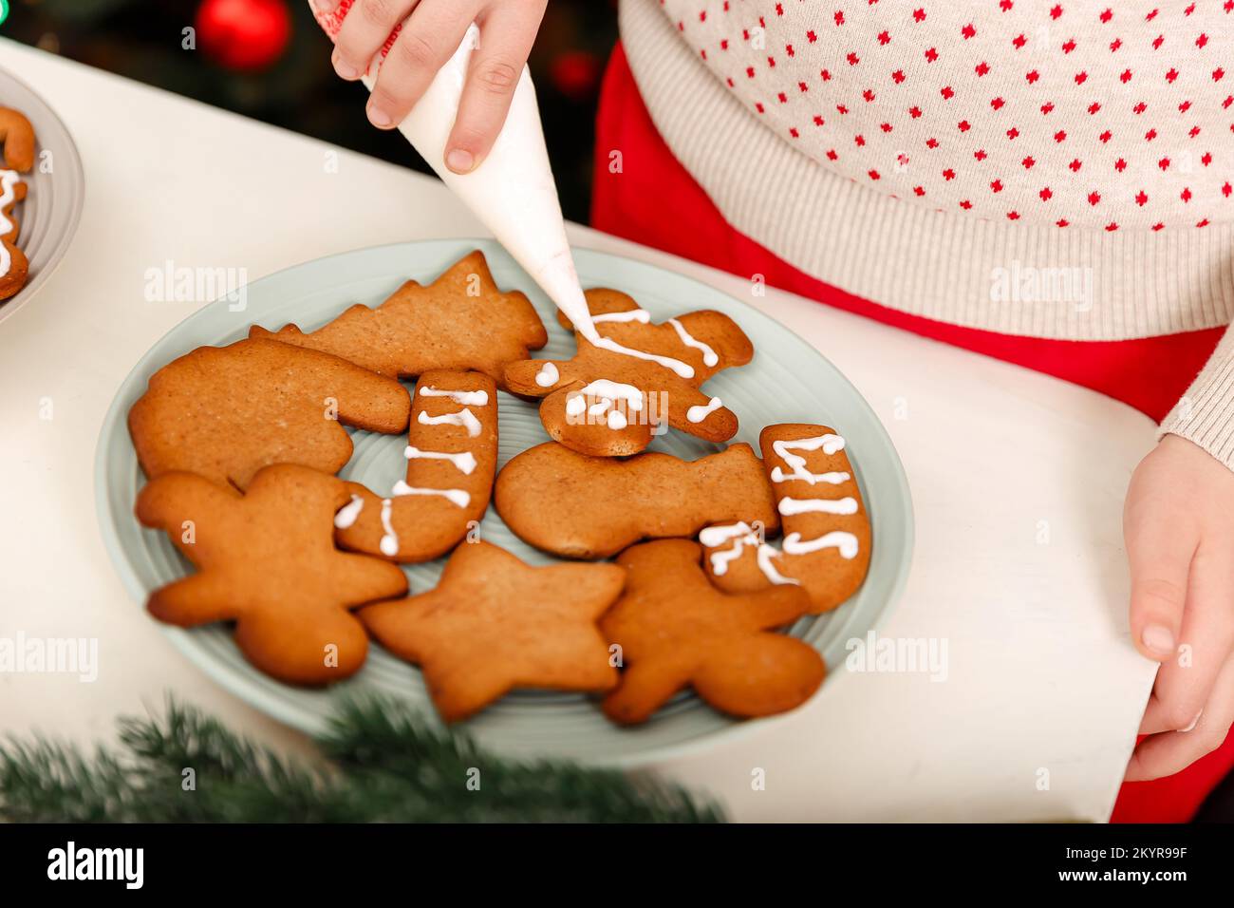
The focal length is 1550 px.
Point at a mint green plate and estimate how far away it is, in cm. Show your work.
Location: (385, 463)
Edge pixels: (95, 475), (909, 505)
Span in the image = √((909 - 95)² + (505 - 475)²) = 815 px
Real span ≈ 26.7 cm
Depth = focal length · real span / span in the image = 1550 · 26.7 / 815 = 50.8 cm
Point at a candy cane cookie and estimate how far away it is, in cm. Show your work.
Location: (431, 473)
Edge pixels: (382, 555), (488, 377)
Span in the image = √((488 - 382)² + (555 - 377)²) = 207 px
Real span ≈ 6.6 cm
Depth = focal length · real span / span in the image = 1550 · 6.6 / 207 = 49.4 cm
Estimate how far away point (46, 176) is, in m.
0.573
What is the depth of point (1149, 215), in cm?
56.2
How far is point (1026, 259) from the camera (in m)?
0.584
